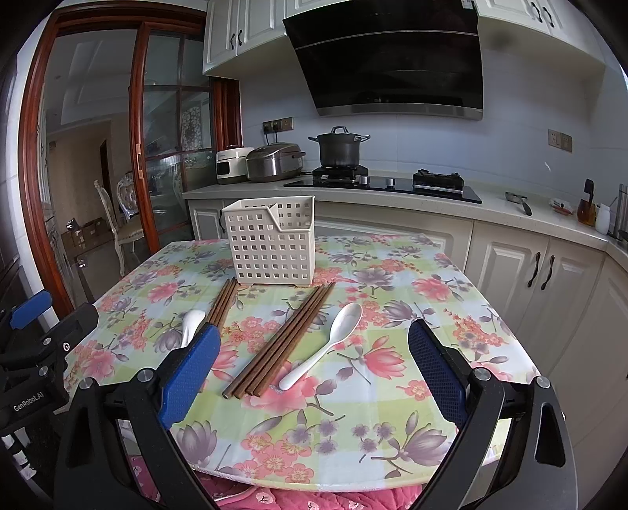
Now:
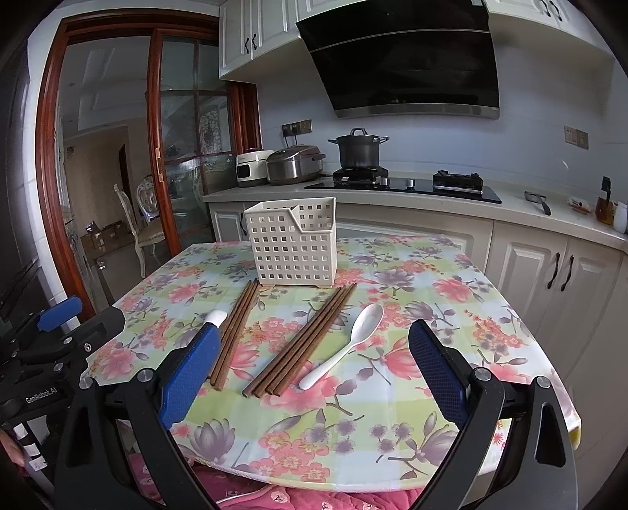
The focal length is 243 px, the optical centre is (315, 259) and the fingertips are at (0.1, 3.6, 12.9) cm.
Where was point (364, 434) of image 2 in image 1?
[346, 434]
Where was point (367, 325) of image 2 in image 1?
[346, 324]
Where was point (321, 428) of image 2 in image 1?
[303, 429]
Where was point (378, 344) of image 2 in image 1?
[357, 343]
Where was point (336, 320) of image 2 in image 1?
[315, 320]
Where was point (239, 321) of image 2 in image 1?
[218, 321]
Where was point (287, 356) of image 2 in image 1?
[266, 356]
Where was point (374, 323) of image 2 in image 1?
[352, 322]
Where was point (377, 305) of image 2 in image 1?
[356, 305]
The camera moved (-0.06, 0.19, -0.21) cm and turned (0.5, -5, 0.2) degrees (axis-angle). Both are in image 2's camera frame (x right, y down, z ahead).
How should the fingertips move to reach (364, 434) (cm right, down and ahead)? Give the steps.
Match in image 1: (346, 434)
Lens distortion: too large to triangulate
Depth ≈ 18.1 cm
Right of the camera ≈ 4.6 cm
Down from the camera ≈ 16.4 cm
From the fingertips = (right, down, depth) - fingertips = (4.6, 16.4, 18.1) - (0.1, 3.6, 12.9) = (4.5, 12.8, 5.2) cm
Between the fingers? no
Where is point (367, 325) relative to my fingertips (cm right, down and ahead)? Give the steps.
Match in image 1: (346, 324)
Lens distortion: small
Corrected for the turn = (346, 324) rotated by (-0.5, 5, -0.2) degrees = (368, 327)
Disparity in y = 327 - 325 = 2 px, too small to triangulate
Depth ≈ 31.8 cm
Right of the camera ≈ 7.1 cm
Down from the camera ≈ 9.0 cm
From the fingertips = (right, down, depth) - fingertips = (7.1, 9.0, 31.8) - (0.1, 3.6, 12.9) = (7.0, 5.4, 18.9) cm
Between the fingers? no
